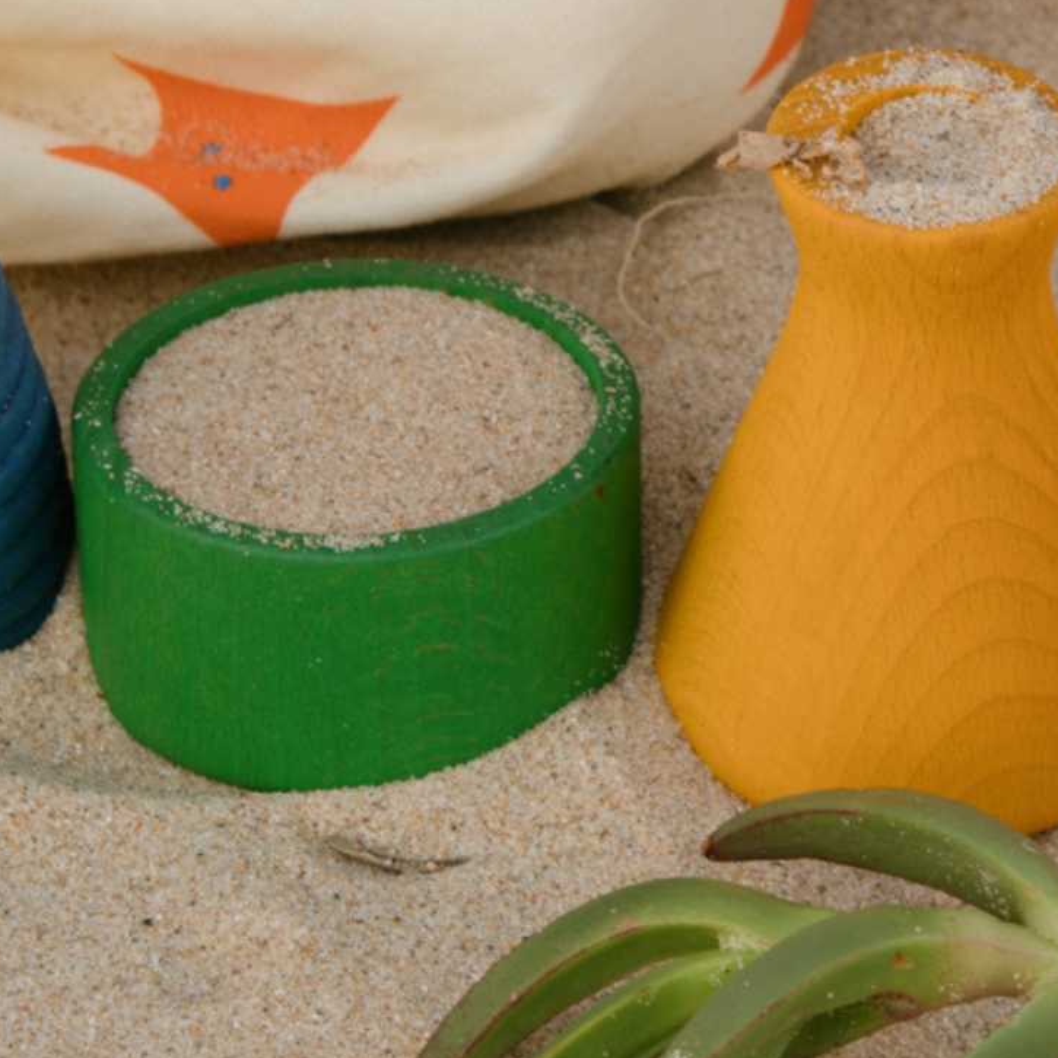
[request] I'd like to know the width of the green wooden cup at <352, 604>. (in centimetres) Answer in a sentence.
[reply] The real-world width of the green wooden cup at <352, 604> is close to 7.1 centimetres.
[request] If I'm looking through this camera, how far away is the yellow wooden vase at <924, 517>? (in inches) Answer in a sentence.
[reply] In this image, the depth of the yellow wooden vase at <924, 517> is roughly 23.4 inches.
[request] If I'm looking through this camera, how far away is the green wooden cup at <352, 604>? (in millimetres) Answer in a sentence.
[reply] The distance from the camera to the green wooden cup at <352, 604> is 596 millimetres.
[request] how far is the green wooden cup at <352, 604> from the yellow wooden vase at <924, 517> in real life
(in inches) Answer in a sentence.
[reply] The Euclidean distance from the yellow wooden vase at <924, 517> to the green wooden cup at <352, 604> measures 2.8 inches.
